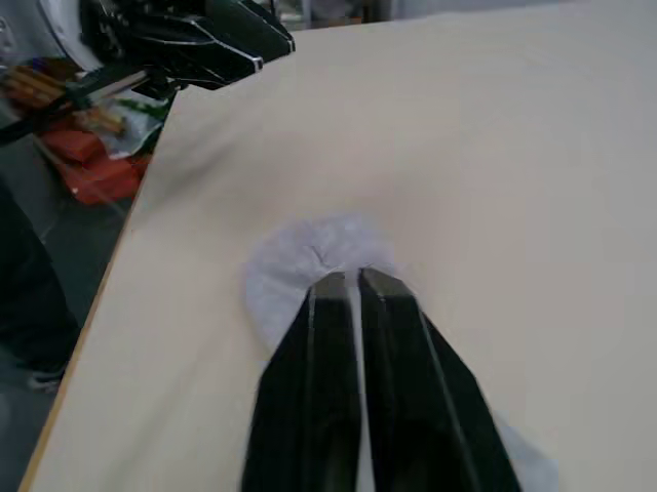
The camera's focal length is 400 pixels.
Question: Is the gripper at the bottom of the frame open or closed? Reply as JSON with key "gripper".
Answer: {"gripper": "closed"}

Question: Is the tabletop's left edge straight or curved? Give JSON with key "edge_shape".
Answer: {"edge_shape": "straight"}

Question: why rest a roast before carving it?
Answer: Resting lets the juices settle back into the meat so fewer run out when it's cut.

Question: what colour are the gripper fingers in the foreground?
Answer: Black

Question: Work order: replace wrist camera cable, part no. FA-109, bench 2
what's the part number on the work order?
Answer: FA-109

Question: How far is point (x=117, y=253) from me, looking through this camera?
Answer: 259 mm

